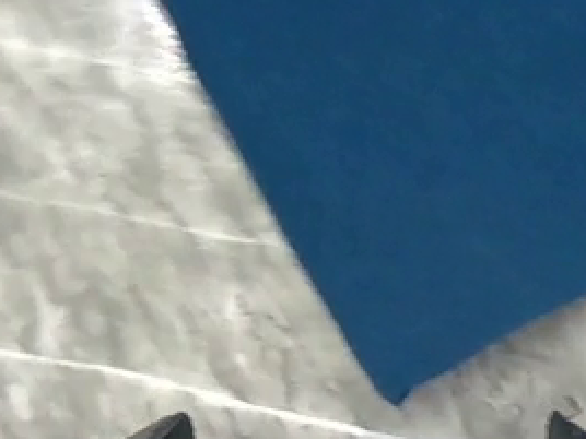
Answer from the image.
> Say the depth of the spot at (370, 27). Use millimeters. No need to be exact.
194
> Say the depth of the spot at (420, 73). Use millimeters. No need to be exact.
192
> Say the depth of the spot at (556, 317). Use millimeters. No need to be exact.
192
